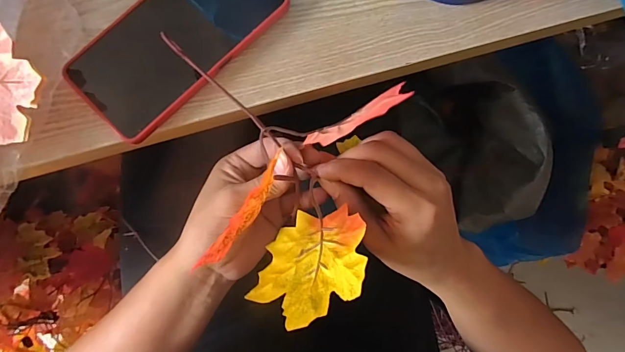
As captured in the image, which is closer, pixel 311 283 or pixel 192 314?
pixel 311 283

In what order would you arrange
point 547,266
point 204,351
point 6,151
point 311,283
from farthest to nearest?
point 547,266 → point 204,351 → point 6,151 → point 311,283

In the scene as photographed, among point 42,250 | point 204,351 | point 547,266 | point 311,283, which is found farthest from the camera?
point 547,266

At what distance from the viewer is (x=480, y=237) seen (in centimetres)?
78.4

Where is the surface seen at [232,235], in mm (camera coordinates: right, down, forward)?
(-48, 35, 222)

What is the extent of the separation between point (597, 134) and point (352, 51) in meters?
0.751

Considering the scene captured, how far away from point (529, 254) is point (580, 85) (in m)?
0.405

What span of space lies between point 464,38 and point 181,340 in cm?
34.3

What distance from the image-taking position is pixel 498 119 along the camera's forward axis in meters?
0.672

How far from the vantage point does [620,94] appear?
904 mm

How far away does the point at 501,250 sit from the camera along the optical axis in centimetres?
76.1

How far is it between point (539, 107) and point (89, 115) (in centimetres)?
96.5

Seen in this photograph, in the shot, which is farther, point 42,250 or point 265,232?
point 42,250

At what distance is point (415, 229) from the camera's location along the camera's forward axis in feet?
0.787

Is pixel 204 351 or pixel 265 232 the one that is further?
pixel 204 351

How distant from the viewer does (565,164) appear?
2.655ft

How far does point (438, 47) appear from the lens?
307mm

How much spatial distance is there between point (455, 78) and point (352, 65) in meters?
0.508

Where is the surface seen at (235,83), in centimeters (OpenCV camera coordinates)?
(-6.1, -7.4, 29.5)

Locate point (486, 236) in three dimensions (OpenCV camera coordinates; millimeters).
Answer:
(368, 128, 785)

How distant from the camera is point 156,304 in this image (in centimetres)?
28.4

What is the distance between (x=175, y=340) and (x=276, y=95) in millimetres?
215

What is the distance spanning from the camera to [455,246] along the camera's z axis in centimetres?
27.4
